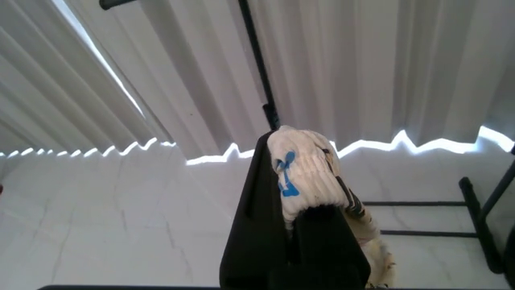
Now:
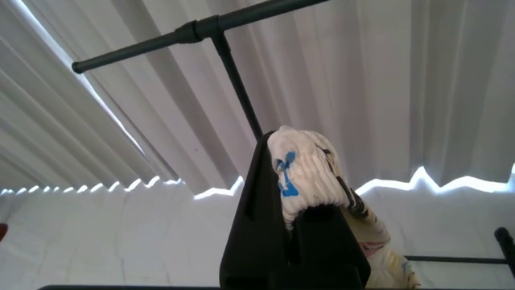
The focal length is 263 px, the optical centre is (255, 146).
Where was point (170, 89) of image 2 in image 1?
[173, 47]
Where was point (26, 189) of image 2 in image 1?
[19, 152]
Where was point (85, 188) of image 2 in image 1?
[79, 152]
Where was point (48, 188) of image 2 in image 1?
[42, 150]
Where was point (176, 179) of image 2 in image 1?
[172, 142]
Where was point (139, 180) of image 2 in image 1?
[135, 142]
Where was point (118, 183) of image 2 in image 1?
[113, 147]
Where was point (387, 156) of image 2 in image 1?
[372, 119]
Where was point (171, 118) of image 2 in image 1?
[172, 77]
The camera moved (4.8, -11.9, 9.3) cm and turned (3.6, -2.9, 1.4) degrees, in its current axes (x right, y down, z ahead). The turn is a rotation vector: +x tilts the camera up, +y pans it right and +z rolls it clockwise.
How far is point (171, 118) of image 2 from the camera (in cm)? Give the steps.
In image 1: (172, 77)
Lens distortion: small
With the camera's turn undone = (172, 77) rotated by (-3.6, 2.9, -1.4) degrees = (186, 97)
Disparity in y = 97 - 118 = -21 px
Pixels from centre = 97 - 146 = -49 px
Depth = (focal length * move down - pixels from centre * move ahead) / disparity = (263 * (-11.9) - (-49) * 9.3) / (-21) = (-3129.7 - (-455.7)) / (-21) = -2674 / (-21) = 127.3 cm
